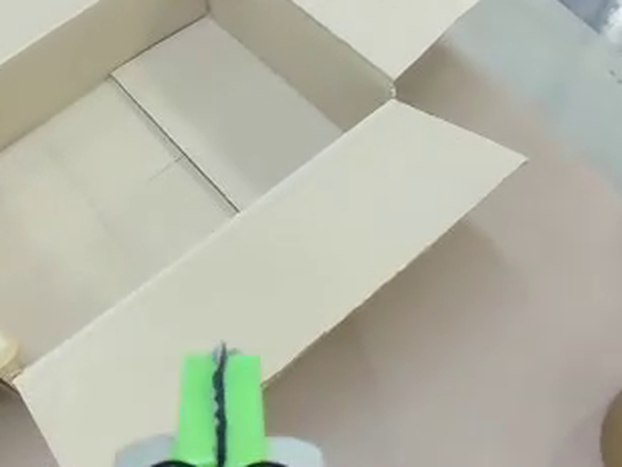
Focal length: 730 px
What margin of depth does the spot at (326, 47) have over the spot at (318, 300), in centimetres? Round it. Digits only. 12
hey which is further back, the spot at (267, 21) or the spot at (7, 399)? spot at (267, 21)
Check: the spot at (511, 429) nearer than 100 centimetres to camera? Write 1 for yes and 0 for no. 1
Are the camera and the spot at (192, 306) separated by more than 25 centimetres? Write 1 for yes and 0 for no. 1
